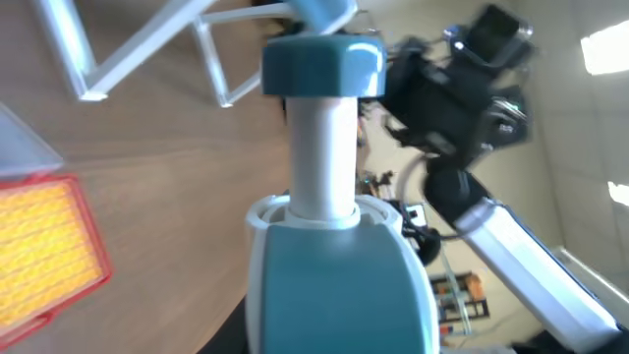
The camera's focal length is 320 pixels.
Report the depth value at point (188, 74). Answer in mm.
Approx. 525mm.

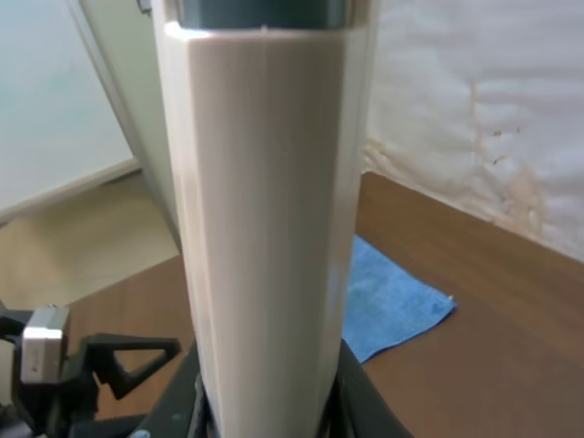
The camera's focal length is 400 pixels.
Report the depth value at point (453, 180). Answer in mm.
Approx. 742mm.

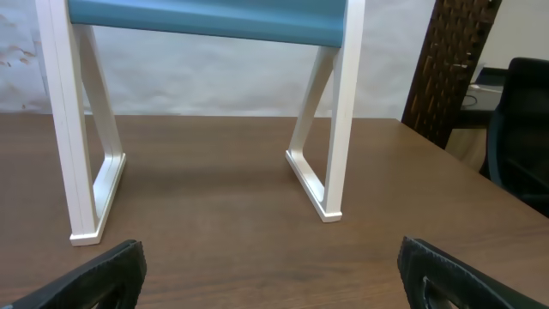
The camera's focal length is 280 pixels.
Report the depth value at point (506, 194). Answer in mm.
Approx. 489mm.

